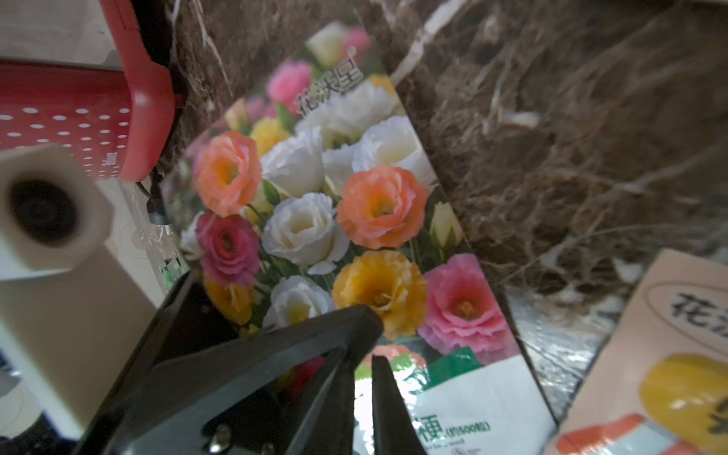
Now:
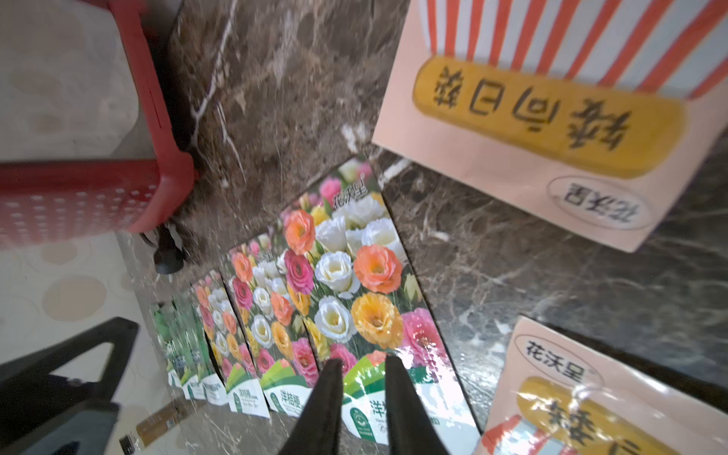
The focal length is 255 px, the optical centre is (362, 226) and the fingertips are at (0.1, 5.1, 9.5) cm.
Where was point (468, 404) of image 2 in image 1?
[537, 386]
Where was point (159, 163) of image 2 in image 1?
[128, 77]
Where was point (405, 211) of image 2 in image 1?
[459, 87]
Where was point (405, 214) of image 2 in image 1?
[458, 92]
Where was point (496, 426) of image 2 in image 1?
[588, 428]
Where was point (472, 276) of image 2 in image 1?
[579, 184]
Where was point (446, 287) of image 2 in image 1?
[524, 209]
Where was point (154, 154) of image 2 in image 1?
[120, 64]
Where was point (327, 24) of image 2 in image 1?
out of view
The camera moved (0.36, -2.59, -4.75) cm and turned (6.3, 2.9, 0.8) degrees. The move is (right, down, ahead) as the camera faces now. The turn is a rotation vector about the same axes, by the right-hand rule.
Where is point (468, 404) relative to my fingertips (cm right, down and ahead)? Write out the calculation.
In image 1: (537, 386)
Lens distortion: small
Without the rotation = (537, 386) rotated by (-6.3, -2.9, -0.8) degrees = (534, 419)
Parallax in x = 534 − 468 = 66 px
Pixels from centre = 534 − 362 = 172 px
Depth = (focal length × move right − pixels from centre × move ahead) ÷ parallax = (255 × 0.36 − 172 × (-4.75)) ÷ 66 = (91.8 − (-817)) ÷ 66 = 908.8 ÷ 66 = 13.8 cm
Right of the camera ≈ 5.7 cm
Down from the camera ≈ 9.0 cm
From the fingertips = (right, down, depth) − fingertips = (5.7, 9.0, 13.8) − (0.1, 5.1, 9.5) = (5.6, 3.9, 4.3) cm
Between the fingers? no
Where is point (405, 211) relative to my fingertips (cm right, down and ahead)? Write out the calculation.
In image 1: (459, 87)
Lens distortion: small
Without the rotation = (459, 87) rotated by (-6.3, -2.9, -0.8) degrees = (438, 122)
Parallax in y = 122 − 211 = -89 px
Pixels from centre = 122 − 226 = -104 px
Depth = (focal length × move down − pixels from centre × move ahead) ÷ parallax = (255 × (-2.59) − (-104) × (-4.75)) ÷ (-89) = (-660.45 − 494) ÷ (-89) = -1154.45 ÷ (-89) = 13.0 cm
Right of the camera = (x − centre x) × depth ÷ focal length = (405 − 362) × 13.0 ÷ 255 = 2.2 cm
Down from the camera = (y − centre y) × depth ÷ focal length = (211 − 226) × 13.0 ÷ 255 = -0.8 cm
From the fingertips = (right, down, depth) − fingertips = (2.2, -0.8, 13.0) − (0.1, 5.1, 9.5) = (2.1, -5.9, 3.5) cm
Between the fingers? no
